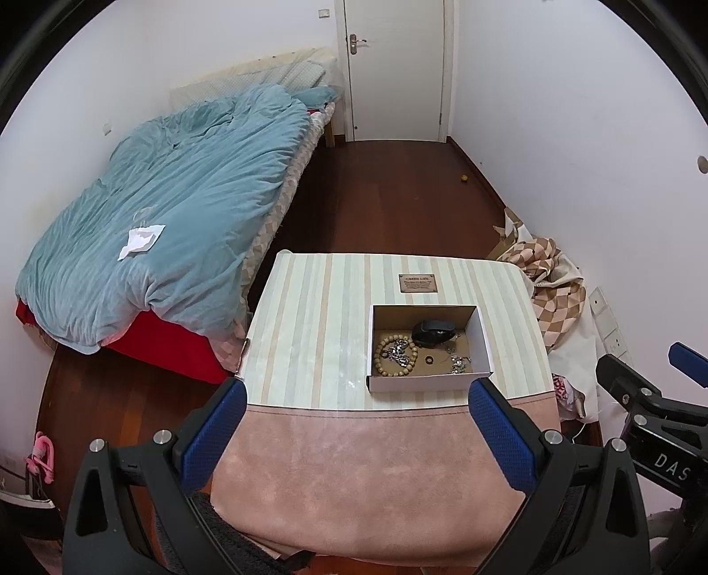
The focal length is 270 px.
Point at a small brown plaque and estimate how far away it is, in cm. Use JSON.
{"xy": [411, 282], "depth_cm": 54.1}
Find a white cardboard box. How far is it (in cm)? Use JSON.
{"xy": [387, 318], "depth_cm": 44.7}
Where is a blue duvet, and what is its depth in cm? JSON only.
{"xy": [202, 170], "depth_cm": 69.1}
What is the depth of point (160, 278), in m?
0.404
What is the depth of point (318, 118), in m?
1.338
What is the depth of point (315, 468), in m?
0.337
